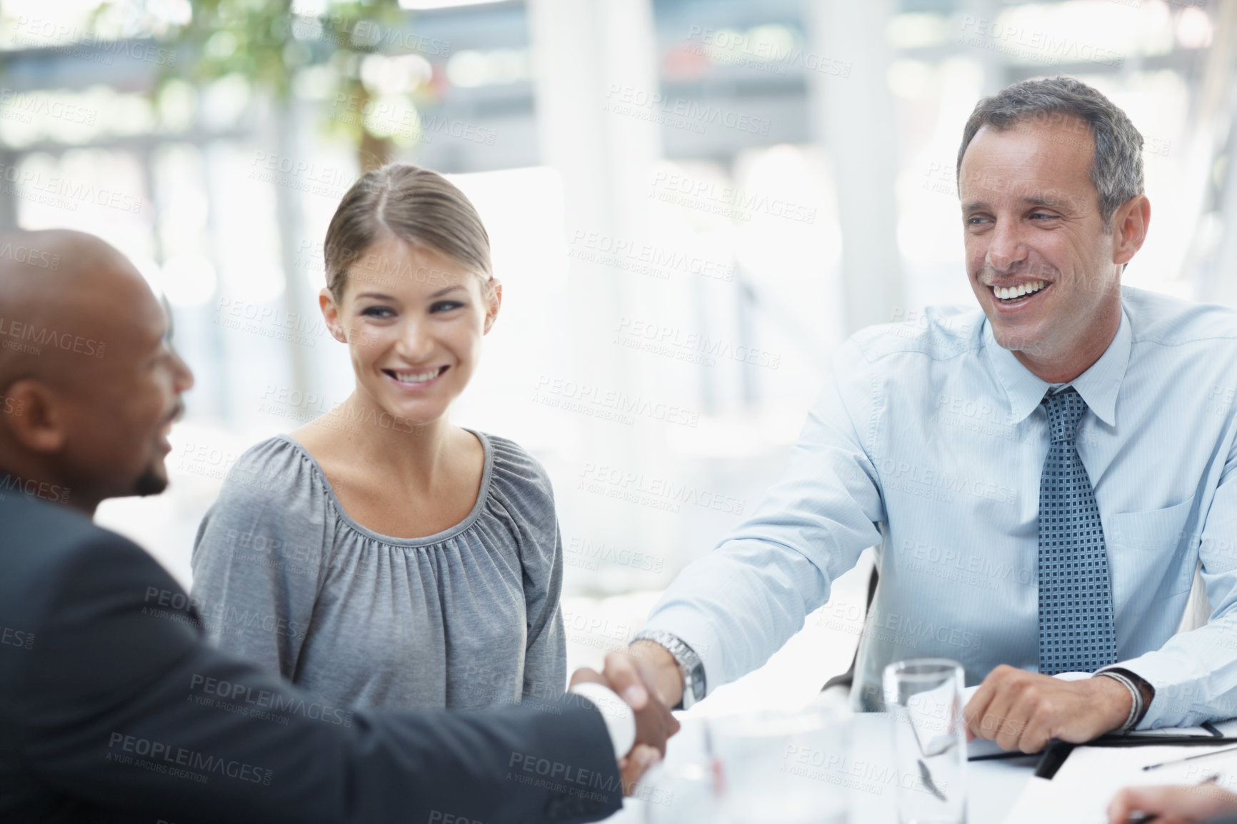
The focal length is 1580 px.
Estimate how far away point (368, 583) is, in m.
1.520
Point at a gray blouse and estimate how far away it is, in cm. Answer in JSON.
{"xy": [386, 588], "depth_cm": 152.5}
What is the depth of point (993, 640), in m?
1.639
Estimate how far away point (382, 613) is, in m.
1.511
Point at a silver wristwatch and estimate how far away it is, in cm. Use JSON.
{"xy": [683, 662], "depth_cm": 142.4}
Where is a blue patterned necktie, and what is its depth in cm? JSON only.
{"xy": [1071, 555], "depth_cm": 158.7}
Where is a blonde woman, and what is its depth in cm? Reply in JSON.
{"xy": [393, 488], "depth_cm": 159.4}
